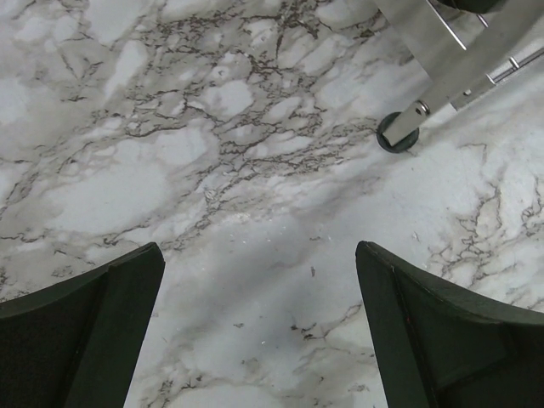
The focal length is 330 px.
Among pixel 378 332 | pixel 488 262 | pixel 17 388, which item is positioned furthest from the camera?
pixel 488 262

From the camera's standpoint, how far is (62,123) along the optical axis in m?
0.212

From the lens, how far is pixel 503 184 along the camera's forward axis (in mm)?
196

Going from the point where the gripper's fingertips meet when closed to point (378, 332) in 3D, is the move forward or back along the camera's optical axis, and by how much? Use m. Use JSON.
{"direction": "back", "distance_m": 0.028}

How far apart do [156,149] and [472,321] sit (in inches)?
7.55

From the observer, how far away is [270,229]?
0.665ft

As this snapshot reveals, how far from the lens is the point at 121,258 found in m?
0.121

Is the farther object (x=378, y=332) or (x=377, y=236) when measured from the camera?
(x=377, y=236)

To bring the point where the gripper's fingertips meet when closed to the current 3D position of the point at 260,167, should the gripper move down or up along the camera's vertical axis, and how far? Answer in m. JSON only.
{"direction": "up", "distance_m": 0.044}

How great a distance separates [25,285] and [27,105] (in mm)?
115

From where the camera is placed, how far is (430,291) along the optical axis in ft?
0.286

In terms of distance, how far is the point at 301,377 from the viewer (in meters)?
0.199

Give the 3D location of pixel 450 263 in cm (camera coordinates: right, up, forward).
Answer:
(10.4, -3.3, 19.6)

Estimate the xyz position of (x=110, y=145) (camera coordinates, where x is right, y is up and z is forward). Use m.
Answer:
(-0.105, 0.040, 0.210)

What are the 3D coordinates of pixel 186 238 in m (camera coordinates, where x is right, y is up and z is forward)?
(-0.055, -0.018, 0.205)

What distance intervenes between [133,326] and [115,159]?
12.8cm

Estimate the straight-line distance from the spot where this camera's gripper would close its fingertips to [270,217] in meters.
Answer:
0.056

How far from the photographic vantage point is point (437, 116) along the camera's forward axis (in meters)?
0.199

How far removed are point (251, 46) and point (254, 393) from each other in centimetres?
21.4

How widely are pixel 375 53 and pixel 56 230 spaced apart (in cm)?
22.8

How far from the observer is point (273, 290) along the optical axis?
202 millimetres

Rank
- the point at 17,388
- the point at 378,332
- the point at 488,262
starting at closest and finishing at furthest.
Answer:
the point at 17,388 < the point at 378,332 < the point at 488,262

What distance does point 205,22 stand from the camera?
209 millimetres

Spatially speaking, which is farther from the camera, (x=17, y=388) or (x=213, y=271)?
(x=213, y=271)

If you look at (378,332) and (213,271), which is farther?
(213,271)

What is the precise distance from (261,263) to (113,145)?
0.119 meters

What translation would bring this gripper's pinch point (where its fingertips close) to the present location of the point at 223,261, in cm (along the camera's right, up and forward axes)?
(-2.4, -1.4, 5.5)
